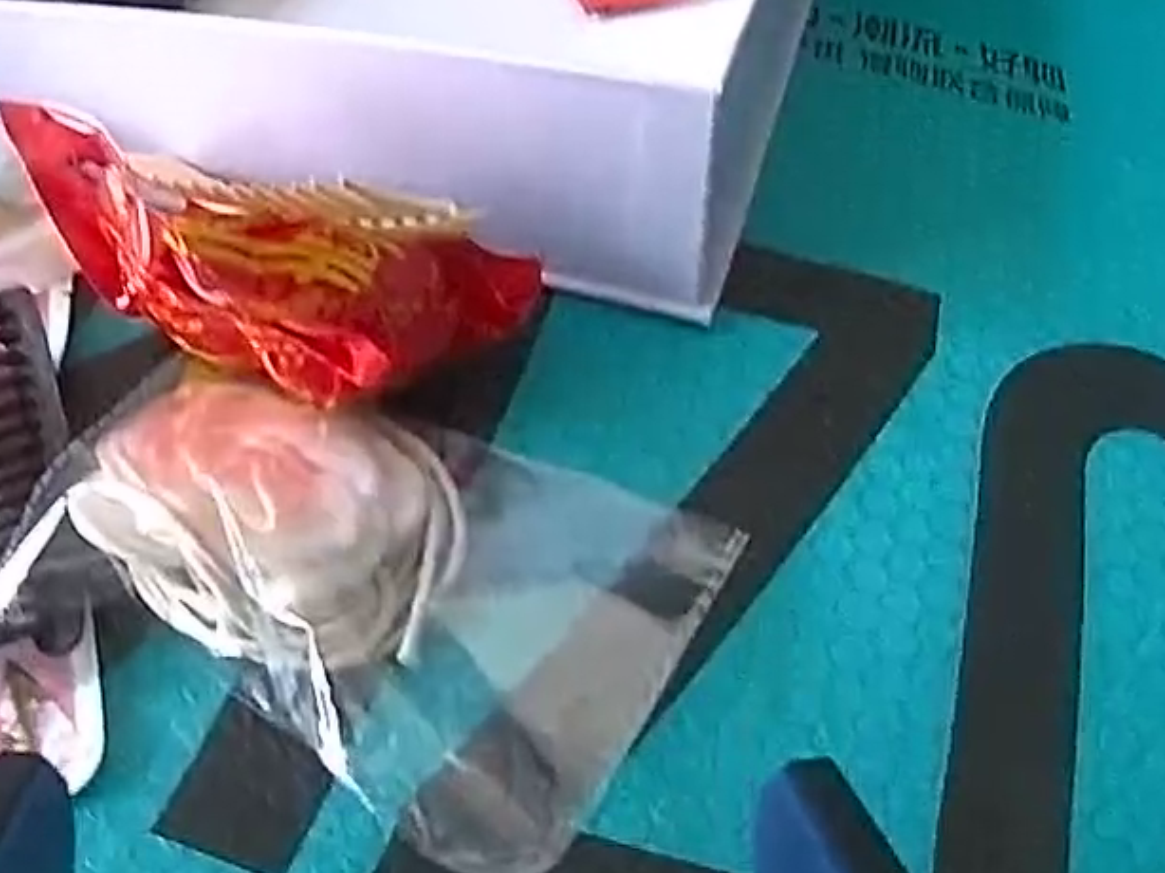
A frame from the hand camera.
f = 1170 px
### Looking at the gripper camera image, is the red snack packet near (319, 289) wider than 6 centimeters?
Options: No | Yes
No

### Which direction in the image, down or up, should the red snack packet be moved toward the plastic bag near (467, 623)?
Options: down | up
down

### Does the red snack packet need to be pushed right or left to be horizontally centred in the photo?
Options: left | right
right

